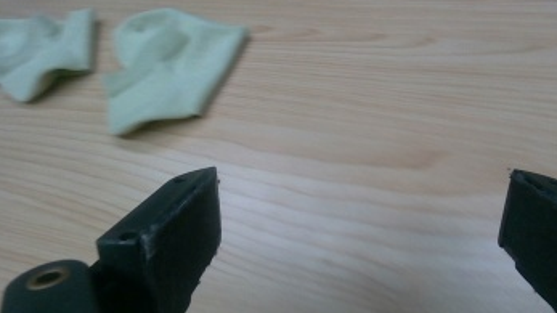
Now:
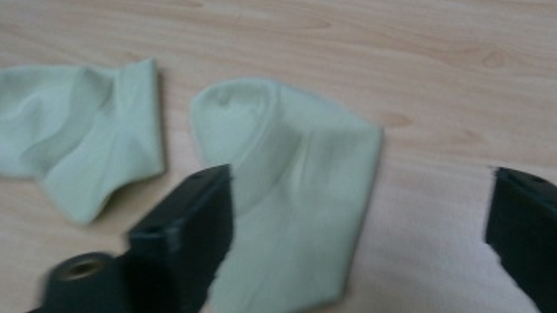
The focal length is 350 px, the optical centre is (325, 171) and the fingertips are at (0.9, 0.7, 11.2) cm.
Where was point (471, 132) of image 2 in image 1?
[312, 29]
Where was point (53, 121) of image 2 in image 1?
[13, 50]
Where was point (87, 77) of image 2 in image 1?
[40, 21]
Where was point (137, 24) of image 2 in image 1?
out of view
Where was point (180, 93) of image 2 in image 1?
[111, 31]
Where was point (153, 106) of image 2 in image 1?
[88, 36]
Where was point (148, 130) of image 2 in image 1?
[81, 46]
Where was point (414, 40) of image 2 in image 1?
out of view
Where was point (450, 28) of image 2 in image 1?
out of view
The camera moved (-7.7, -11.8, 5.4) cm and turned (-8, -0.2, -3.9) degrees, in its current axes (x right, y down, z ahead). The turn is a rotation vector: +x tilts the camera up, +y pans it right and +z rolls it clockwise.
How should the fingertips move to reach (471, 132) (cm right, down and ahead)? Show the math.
Same point in image 1: (312, 29)
Lens distortion: small
Without the rotation = (312, 29) rotated by (8, 0.2, 3.9) degrees = (324, -32)
Disparity in y = -32 - 132 = -164 px
Pixels from centre = -32 - 171 = -203 px
Depth = (focal length * move down - pixels from centre * move ahead) / disparity = (350 * (-11.8) - (-203) * 5.4) / (-164) = (-4130 - (-1096.2)) / (-164) = -3033.8 / (-164) = 18.5 cm
Right of the camera = (x - centre x) * depth / focal length = (471 - 325) * 18.5 / 350 = 7.7 cm
Down from the camera = (y - centre y) * depth / focal length = (132 - 171) * 18.5 / 350 = -2.1 cm
From the fingertips = (right, down, depth) - fingertips = (7.7, -2.1, 18.5) - (0.9, 0.7, 11.2) = (6.8, -2.8, 7.3) cm
If I closed now, would that point be between the fingertips? no
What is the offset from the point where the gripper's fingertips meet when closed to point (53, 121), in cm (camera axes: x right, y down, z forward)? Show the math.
Same point in image 1: (13, 50)
Lens distortion: small
Without the rotation = (13, 50) rotated by (8, 0.2, 3.9) degrees = (6, -30)
Disparity in y = -30 - 121 = -151 px
Pixels from centre = -30 - 171 = -201 px
Depth = (focal length * move down - pixels from centre * move ahead) / disparity = (350 * (-11.8) - (-201) * 5.4) / (-151) = (-4130 - (-1085.4)) / (-151) = -3044.6 / (-151) = 20.2 cm
Right of the camera ~ -15.9 cm
Down from the camera ~ -2.9 cm
From the fingertips = (right, down, depth) - fingertips = (-15.9, -2.9, 20.2) - (0.9, 0.7, 11.2) = (-16.8, -3.6, 9.0) cm
If I closed now, would that point be between the fingertips? no
